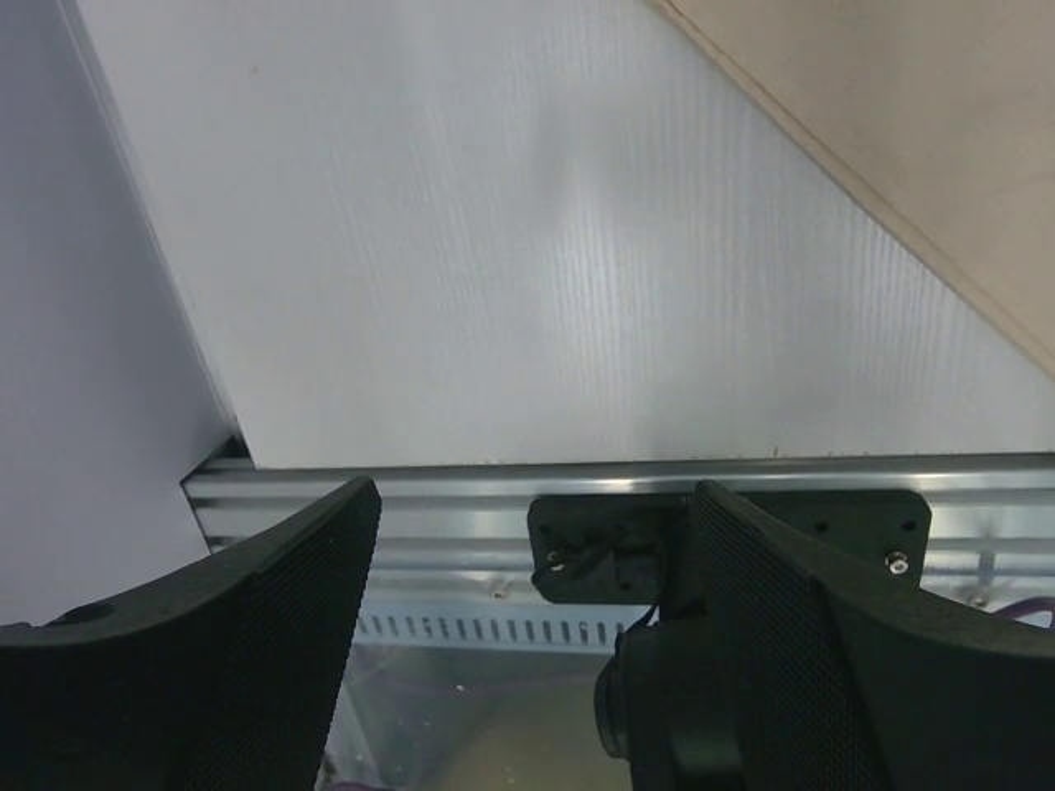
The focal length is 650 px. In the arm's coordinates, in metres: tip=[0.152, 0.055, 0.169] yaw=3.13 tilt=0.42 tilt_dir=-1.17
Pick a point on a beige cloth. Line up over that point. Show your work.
Beige cloth: at (920, 99)
Spot straight below the gripper: (599, 283)
Error right in the picture ≈ 0.115 m
Error up in the picture ≈ 0.077 m
Picture right, in the arm's axes = (cos(yaw), sin(yaw)) = (cos(3.13), sin(3.13)) = (-1.000, 0.012)
Picture up, in the arm's axes = (-sin(yaw), cos(yaw)) = (-0.012, -1.000)
Move = error right * picture right + error up * picture up = 0.115 * (-1.000, 0.012) + 0.077 * (-0.012, -1.000) = (-0.116, -0.076) m
New position = tip + move = (0.152, 0.055) + (-0.116, -0.076) = (0.036, -0.021) m
Distance to move = sqrt((-0.116)^2 + (-0.076)^2) = 0.139 m
Lined up already (within 0.02 m)? 0.139 >= 0.02, so no
